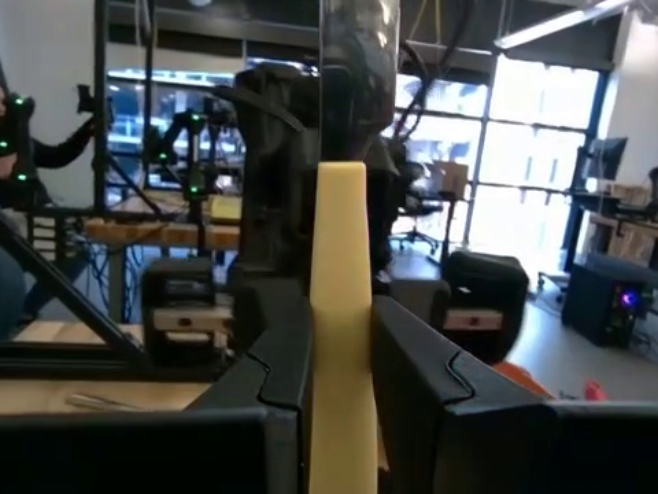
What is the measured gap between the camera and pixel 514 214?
15.927 ft

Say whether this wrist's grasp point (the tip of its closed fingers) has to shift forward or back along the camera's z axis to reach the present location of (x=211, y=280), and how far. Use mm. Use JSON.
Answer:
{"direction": "forward", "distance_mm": 93}

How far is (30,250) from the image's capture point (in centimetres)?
55.0

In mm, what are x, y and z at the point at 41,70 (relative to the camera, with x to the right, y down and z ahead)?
(-2336, -1434, 3474)

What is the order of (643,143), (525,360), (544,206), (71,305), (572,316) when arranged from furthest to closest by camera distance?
(544,206)
(643,143)
(572,316)
(525,360)
(71,305)

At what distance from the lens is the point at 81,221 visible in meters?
1.646

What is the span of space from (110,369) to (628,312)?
3.710 m

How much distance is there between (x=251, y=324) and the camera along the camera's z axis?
186 mm

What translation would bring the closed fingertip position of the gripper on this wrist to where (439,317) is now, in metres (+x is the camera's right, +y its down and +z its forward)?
(0.044, 0.013, 0.090)

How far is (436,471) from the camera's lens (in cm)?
6.5

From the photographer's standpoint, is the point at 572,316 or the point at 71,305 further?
the point at 572,316

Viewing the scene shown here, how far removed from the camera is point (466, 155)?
4.961m

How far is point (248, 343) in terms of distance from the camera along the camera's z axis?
0.190 metres

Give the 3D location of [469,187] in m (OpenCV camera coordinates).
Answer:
(1.520, -0.649, 4.937)

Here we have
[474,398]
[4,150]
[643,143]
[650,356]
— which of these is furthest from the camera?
[643,143]

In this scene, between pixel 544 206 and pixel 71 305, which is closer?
pixel 71 305

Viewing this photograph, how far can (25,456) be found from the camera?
0.109 ft

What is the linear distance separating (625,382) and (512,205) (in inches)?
95.37

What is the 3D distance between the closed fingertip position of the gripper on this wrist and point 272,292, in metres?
0.082

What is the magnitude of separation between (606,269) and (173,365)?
3887 millimetres

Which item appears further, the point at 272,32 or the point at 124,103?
the point at 272,32

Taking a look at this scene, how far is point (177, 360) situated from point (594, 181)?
4428 mm

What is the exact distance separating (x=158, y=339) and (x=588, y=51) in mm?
5713

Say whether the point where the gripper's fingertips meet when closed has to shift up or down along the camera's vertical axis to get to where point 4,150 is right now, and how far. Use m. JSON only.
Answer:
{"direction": "up", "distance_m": 0.387}

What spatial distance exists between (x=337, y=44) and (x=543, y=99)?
17.791 ft

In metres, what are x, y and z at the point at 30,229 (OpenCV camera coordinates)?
(-1.128, -0.065, 1.621)

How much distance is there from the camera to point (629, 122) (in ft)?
14.507
